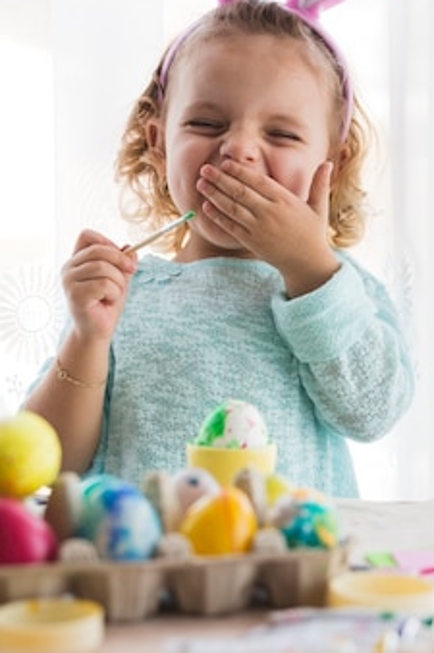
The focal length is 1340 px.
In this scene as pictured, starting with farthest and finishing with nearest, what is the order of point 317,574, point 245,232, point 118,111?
point 118,111, point 245,232, point 317,574

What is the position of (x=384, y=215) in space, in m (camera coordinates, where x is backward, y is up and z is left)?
(-1.33, 0.11, -0.17)

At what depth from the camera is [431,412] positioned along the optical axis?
1318mm

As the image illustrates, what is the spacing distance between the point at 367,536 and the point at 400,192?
52cm

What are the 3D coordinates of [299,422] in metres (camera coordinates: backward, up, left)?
(-1.17, -0.08, -0.07)

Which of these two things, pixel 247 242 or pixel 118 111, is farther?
pixel 118 111

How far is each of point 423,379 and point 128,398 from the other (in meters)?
0.32

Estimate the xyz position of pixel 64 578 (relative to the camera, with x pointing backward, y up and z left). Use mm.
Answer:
(-671, -124, 75)

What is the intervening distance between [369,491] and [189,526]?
0.68 meters

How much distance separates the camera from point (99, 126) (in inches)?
52.5

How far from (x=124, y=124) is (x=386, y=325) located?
1.16ft

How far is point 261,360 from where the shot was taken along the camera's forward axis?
1163mm

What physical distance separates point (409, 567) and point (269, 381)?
39cm

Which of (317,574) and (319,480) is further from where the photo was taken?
(319,480)

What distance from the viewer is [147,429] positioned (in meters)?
1.15

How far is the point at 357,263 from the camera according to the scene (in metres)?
1.28

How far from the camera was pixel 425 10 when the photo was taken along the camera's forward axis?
130cm

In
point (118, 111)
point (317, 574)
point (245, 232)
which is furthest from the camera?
point (118, 111)

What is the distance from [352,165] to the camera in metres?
1.30

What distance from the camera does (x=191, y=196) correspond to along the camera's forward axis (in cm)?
119

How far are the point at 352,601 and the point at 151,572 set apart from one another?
10 cm

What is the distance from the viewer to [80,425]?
115 centimetres
